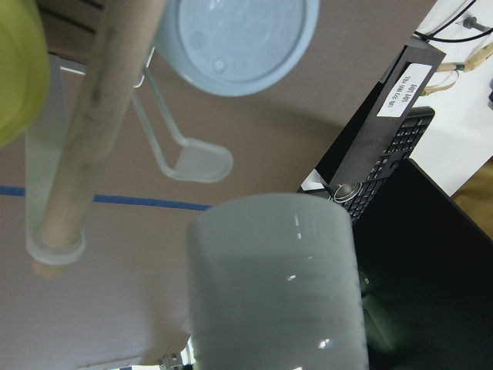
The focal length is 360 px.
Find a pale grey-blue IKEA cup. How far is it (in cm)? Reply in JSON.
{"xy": [277, 286], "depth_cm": 11.7}
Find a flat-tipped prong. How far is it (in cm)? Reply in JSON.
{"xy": [196, 163], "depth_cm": 15.0}
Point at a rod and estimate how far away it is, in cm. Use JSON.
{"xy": [93, 131], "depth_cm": 10.4}
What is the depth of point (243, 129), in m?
0.36
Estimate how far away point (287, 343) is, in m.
0.11
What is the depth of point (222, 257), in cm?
12.4
